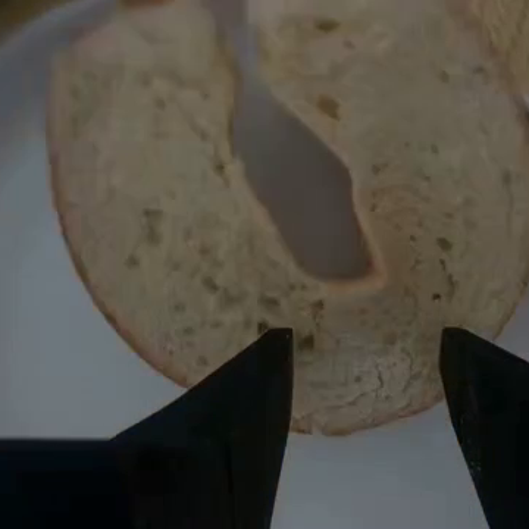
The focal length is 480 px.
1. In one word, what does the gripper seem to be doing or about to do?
Grasping
2. What's the lateral misalignment of the toast slice at pixel [150, 221] relative to the jaws?
left by 2.0 in
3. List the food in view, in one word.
Bread
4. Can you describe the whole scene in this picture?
A pale, cut piece of bread with a long opening in its middle and a thin brown crust lies on a light surface. Two dark gripper fingers reach in from the bottom of the view, close to the lower edge of the bread. The picture is dim and a bit blurry.
5. Along the approach direction, how far is the toast slice at pixel [150, 221] past the fingertips?
0.3 in
